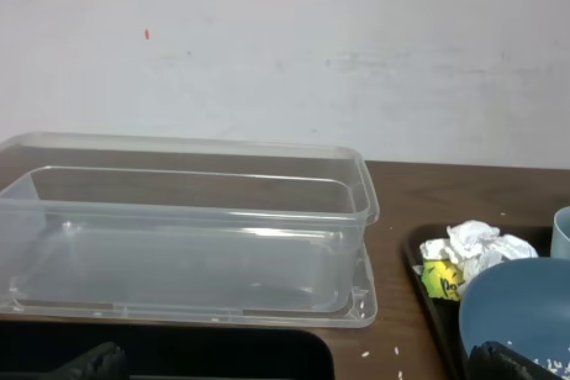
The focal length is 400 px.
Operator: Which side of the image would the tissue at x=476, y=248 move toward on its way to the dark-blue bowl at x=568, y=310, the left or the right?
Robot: right
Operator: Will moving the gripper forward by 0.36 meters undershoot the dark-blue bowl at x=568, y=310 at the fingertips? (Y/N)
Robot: N
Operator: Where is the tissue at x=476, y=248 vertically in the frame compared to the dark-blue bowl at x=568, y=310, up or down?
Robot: up
